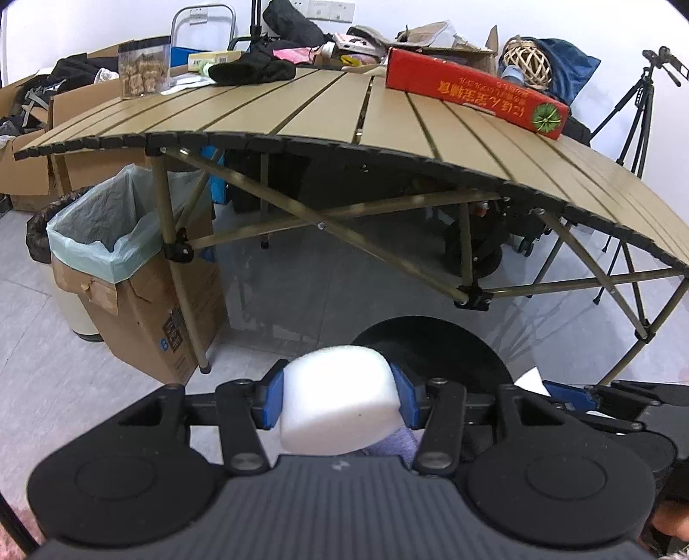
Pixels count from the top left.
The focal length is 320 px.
Tell me the distance from the camera to the spot at pixel (211, 89).
0.355 m.
distance camera the spot at pixel (103, 388)
0.526 m.
Could you estimate how much farther the spot at pixel (589, 317) is from the camera than the spot at pixel (518, 365)?
0.172 m.
I want to know how far the spot at pixel (192, 328) is from the camera.
0.509 m.
Give me the depth of the spot at pixel (234, 317).
0.726 m.
Compute the depth of the spot at pixel (235, 261) in camera coordinates.
0.863 m.
Now find how far the spot at pixel (589, 317) is from the spot at pixel (103, 388).
1.436 m.
